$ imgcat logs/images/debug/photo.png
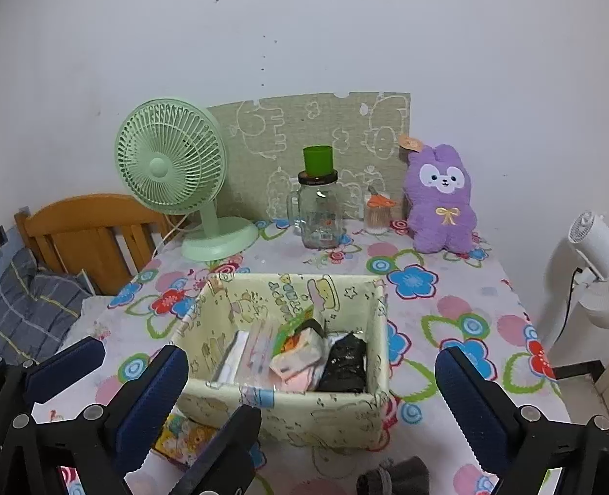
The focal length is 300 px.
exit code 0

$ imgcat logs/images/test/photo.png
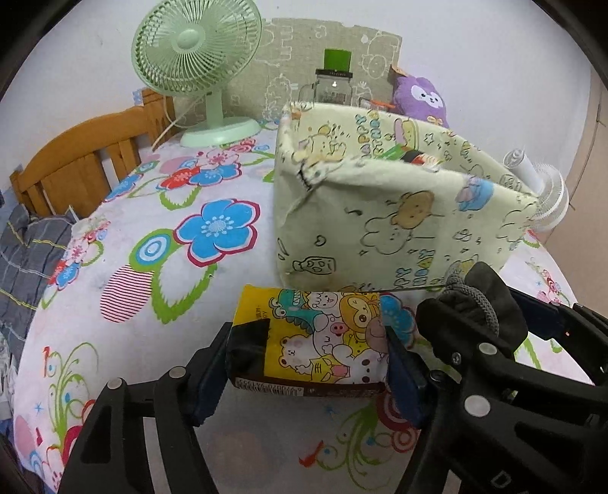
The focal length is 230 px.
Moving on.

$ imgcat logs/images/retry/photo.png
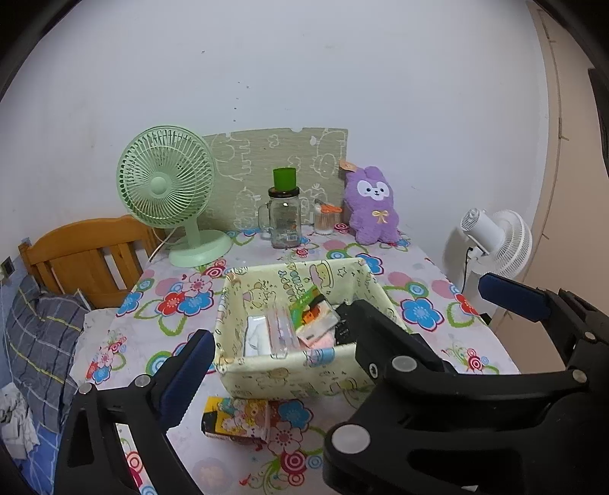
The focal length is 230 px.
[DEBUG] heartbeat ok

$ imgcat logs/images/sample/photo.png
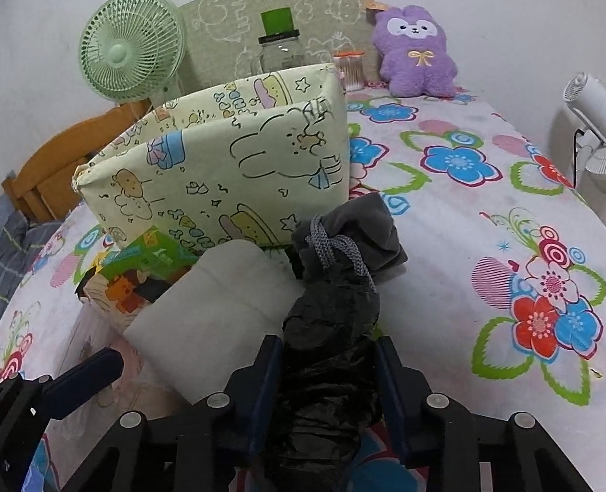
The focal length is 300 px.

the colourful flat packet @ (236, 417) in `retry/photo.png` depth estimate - 20.8 cm
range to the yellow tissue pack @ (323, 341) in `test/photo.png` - 9.8 cm
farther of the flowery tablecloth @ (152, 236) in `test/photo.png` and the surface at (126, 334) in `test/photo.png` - The flowery tablecloth @ (152, 236) in `test/photo.png`
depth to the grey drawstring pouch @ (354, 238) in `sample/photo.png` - 14.1 cm
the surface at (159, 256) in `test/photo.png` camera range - 17.8 cm
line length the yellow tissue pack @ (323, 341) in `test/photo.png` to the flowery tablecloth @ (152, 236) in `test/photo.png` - 19.8 cm
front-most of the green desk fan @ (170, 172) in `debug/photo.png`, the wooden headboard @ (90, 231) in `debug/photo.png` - The green desk fan
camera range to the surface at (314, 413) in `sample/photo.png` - 9.3 cm
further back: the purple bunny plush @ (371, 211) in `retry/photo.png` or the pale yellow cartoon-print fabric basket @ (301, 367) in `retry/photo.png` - The purple bunny plush
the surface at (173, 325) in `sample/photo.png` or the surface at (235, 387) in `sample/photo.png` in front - The surface at (235, 387) in `sample/photo.png`
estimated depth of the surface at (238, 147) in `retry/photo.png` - 54.8 cm
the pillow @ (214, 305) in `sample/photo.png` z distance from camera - 13.8 cm
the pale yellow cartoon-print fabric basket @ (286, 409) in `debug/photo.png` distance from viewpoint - 20.0 cm
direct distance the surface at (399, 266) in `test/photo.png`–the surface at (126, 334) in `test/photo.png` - 19.5 cm
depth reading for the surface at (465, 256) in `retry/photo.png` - 86.1 cm
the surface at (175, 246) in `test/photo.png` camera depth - 18.7 cm
